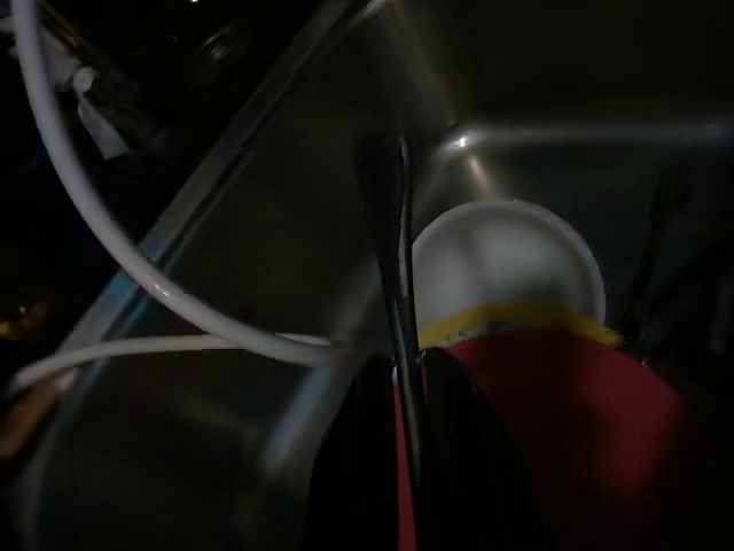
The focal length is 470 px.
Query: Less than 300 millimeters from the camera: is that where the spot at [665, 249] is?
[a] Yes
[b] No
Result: [b] No
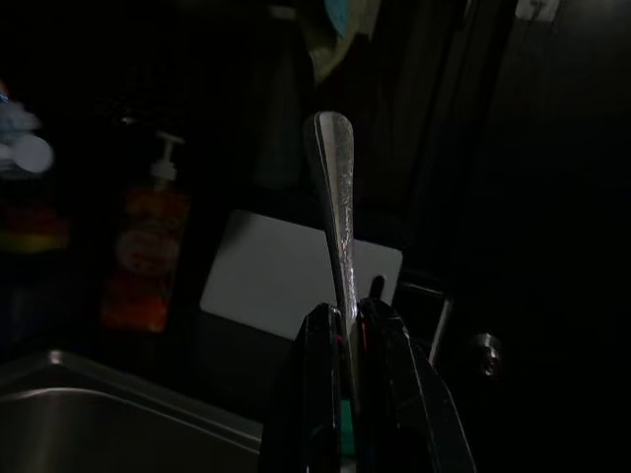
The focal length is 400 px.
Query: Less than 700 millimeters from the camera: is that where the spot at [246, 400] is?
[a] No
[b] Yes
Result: [b] Yes
